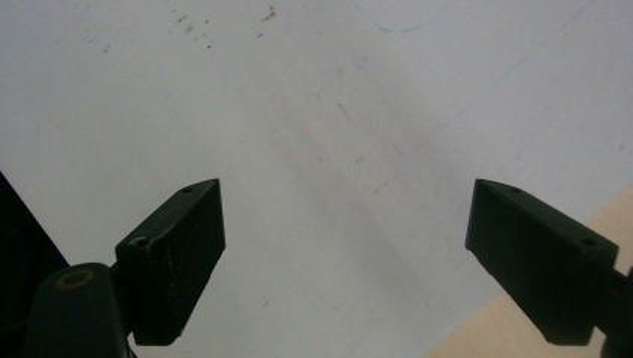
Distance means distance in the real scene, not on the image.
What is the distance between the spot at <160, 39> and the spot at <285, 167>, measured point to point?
about 14.4 centimeters

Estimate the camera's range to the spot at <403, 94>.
about 25.1 centimeters

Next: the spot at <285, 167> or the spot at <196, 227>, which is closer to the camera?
the spot at <196, 227>

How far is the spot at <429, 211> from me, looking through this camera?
about 24.4 centimeters

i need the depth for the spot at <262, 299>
about 24.0 centimeters

